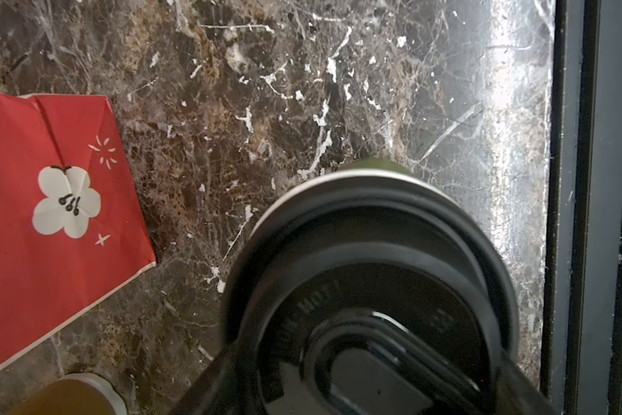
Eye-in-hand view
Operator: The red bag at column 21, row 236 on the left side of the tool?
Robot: yes
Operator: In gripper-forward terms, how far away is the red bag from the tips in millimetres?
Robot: 57 millimeters along the approach axis.
